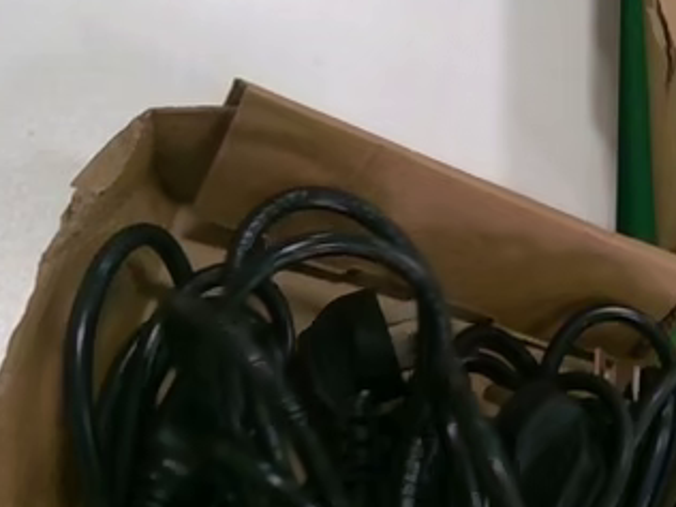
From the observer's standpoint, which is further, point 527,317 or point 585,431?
point 527,317

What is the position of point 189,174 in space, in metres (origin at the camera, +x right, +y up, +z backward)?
(-0.045, 0.024, -0.265)

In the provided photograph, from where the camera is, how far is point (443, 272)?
289 millimetres

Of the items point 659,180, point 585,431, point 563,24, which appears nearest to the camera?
point 585,431

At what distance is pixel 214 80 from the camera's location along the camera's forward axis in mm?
314

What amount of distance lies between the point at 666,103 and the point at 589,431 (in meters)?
0.154

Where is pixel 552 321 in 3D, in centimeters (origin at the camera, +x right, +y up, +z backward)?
(8.0, -2.5, -30.5)

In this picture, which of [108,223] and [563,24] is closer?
[108,223]

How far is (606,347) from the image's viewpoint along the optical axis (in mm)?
304

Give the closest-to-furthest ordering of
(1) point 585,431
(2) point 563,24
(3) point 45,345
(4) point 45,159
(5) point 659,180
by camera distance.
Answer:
1. (3) point 45,345
2. (1) point 585,431
3. (4) point 45,159
4. (5) point 659,180
5. (2) point 563,24

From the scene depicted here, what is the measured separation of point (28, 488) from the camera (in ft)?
0.708

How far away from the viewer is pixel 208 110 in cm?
24.6

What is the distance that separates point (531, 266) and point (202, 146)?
0.382 feet

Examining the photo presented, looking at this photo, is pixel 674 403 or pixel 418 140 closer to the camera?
pixel 674 403

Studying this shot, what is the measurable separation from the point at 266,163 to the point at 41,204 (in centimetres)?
7.5

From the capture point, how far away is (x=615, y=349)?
30.5cm

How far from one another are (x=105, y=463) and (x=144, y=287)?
0.058 m

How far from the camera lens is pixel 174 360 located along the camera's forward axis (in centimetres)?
24.3

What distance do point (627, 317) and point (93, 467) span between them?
0.181 m

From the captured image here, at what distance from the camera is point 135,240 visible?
0.240m

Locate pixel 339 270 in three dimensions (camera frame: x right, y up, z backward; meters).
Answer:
(0.001, -0.006, -0.290)

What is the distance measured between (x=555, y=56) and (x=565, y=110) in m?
0.029

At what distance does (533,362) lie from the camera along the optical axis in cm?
29.3
